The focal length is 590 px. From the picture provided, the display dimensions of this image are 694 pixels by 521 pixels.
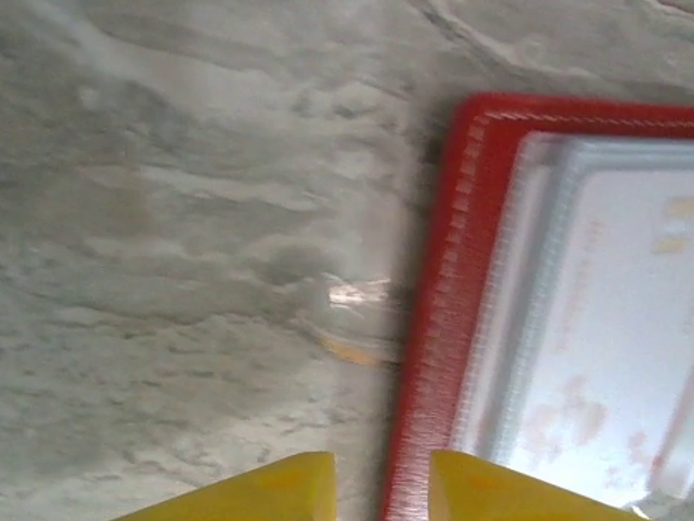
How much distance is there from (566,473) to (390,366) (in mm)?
56

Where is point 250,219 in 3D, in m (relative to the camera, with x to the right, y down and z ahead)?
(-0.014, -0.006, 0.088)

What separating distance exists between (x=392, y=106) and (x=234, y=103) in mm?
24

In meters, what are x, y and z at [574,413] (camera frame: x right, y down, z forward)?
(0.049, 0.033, 0.124)

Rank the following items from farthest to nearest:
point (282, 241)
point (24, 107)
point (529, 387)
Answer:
1. point (529, 387)
2. point (282, 241)
3. point (24, 107)

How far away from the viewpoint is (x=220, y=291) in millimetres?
91

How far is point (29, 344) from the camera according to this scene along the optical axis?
0.274ft

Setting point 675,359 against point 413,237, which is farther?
point 675,359

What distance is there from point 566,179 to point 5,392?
9.1 cm

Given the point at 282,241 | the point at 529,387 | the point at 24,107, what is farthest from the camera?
the point at 529,387

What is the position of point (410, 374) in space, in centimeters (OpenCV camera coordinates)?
(1.2, 2.1, 11.1)

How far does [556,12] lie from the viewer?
93mm

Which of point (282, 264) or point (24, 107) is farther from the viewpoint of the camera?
point (282, 264)

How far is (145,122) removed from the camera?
0.254 ft

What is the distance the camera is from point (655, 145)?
102 millimetres

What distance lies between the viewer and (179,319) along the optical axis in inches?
3.58

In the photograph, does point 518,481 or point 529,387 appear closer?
point 518,481

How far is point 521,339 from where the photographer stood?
0.361ft

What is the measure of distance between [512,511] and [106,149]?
0.067m

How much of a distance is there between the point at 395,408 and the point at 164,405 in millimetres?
44

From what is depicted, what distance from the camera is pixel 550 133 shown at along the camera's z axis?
0.311ft

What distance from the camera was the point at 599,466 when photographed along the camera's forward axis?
13.7cm

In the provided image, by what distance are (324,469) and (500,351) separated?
44mm
